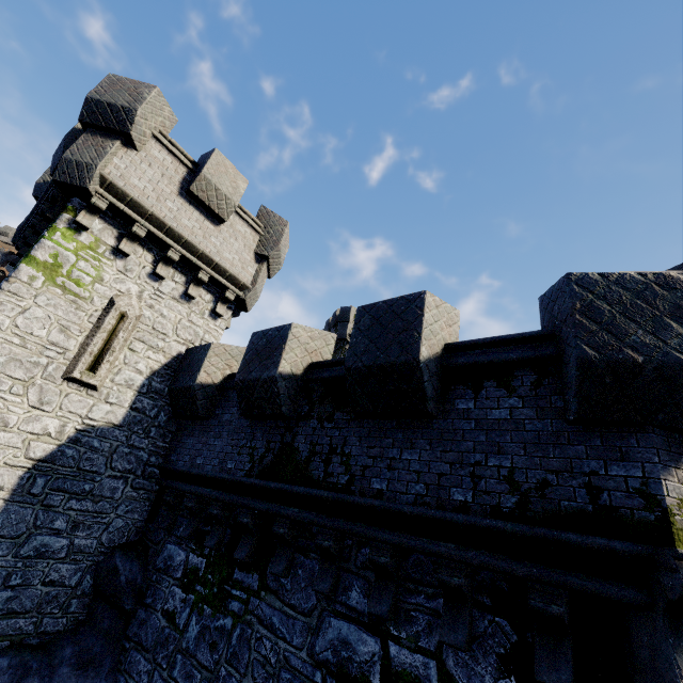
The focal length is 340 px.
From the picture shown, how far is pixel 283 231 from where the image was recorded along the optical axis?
12391 mm

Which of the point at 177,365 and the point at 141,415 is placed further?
the point at 177,365

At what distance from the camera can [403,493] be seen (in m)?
4.75

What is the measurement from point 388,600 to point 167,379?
767cm

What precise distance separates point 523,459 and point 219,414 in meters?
6.79

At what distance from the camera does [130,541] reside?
8172 millimetres

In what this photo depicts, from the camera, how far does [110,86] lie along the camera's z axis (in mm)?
8945

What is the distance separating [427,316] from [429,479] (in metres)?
2.33

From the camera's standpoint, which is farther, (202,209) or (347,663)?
(202,209)

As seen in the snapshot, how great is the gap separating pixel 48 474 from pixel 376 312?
764cm

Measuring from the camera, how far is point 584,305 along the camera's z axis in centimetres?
408

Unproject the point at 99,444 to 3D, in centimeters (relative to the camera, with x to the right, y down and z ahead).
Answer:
(-564, 240, 797)

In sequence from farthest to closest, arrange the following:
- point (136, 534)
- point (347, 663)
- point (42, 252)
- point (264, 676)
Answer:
1. point (136, 534)
2. point (42, 252)
3. point (264, 676)
4. point (347, 663)

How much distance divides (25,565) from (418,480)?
798 centimetres

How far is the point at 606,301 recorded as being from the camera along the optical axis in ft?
13.3

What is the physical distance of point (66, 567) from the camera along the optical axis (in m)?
7.21

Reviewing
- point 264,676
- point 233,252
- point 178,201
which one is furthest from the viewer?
point 233,252

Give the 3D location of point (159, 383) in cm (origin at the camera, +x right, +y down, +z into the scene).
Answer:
(-491, 114, 921)

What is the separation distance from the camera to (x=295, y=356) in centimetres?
705

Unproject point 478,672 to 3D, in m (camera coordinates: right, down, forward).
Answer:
(1.52, 3.68, 3.79)

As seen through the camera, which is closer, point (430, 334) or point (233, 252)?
point (430, 334)

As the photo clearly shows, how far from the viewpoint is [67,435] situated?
7.53 m

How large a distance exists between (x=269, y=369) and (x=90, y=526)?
5550 mm
